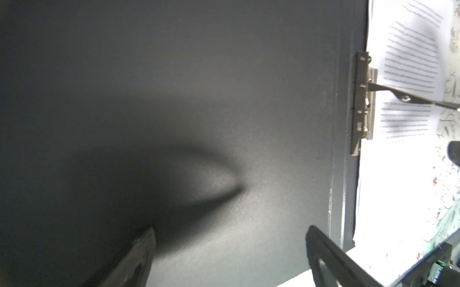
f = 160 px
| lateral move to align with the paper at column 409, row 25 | Right 22.7 centimeters. |
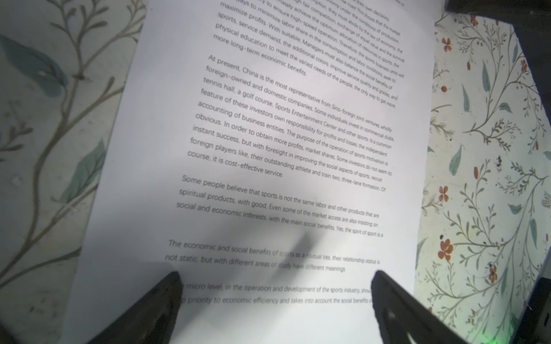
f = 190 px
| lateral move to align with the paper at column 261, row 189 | Left 0.7 centimeters. |
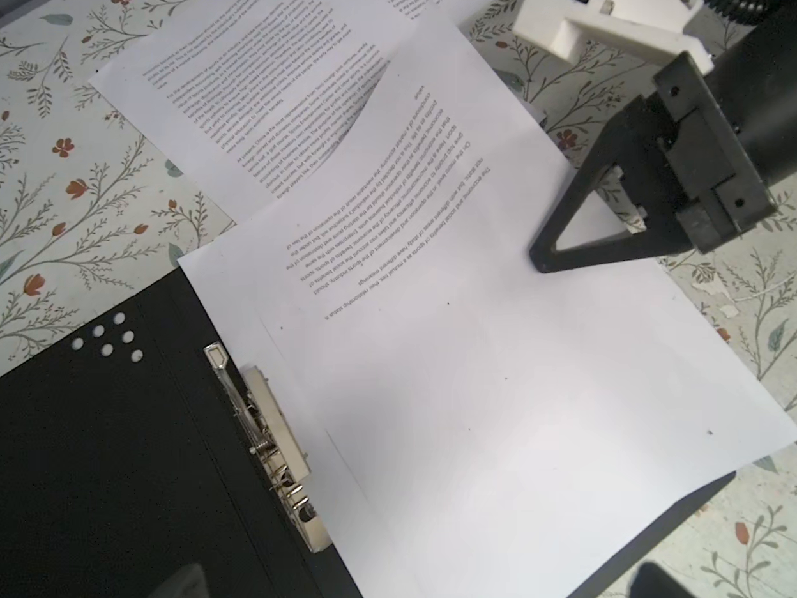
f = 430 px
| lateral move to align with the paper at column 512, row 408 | Right 6.1 centimeters. |
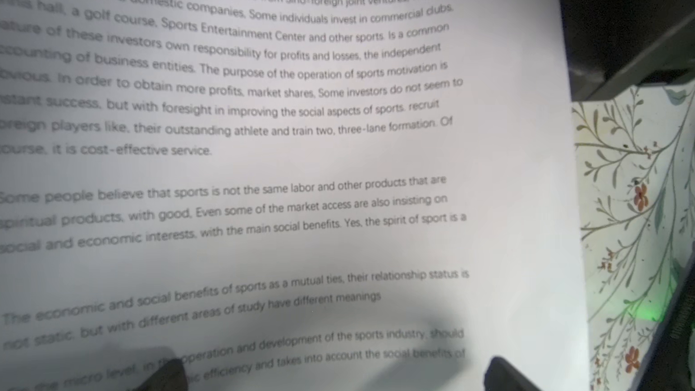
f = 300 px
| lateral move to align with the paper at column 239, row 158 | Left 3.1 centimeters. |
